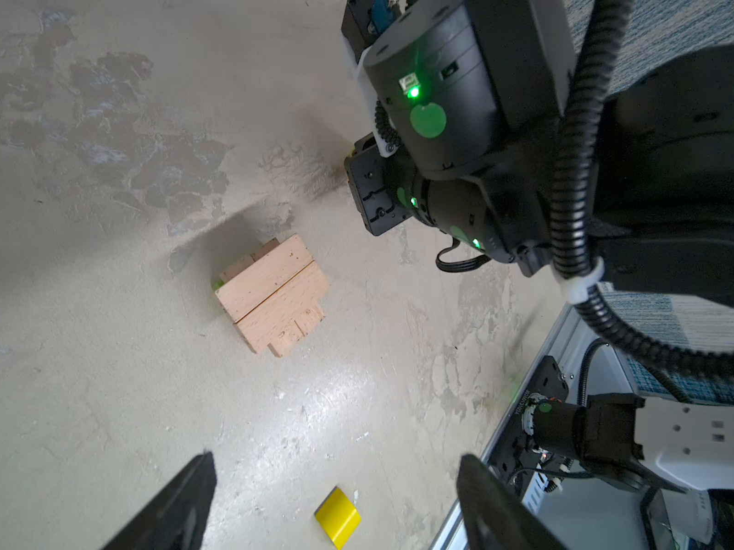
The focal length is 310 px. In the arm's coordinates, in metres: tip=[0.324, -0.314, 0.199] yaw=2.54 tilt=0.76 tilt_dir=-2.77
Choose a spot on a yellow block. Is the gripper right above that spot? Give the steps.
Yellow block: at (337, 516)
Going straight down, the gripper lands at: (227, 359)
Gap right in the image ≈ 0.095 m
Gap up in the image ≈ -0.130 m
Image right, in the arm's axes = (cos(yaw), sin(yaw)) = (cos(2.54), sin(2.54)) = (-0.824, 0.566)
Image up, in the arm's axes = (-sin(yaw), cos(yaw)) = (-0.566, -0.824)
Move = gap right * image right + gap up * image up = 0.095 * (-0.824, 0.566) + (-0.130) * (-0.566, -0.824) = (-0.005, 0.161) m
Target = tip + move = (0.324, -0.314) + (-0.005, 0.161) = (0.319, -0.153) m
Length of the move = sqrt((-0.005)^2 + 0.161^2) = 0.161 m
Lined up (within 0.02 m)? 0.161 >= 0.02, so no
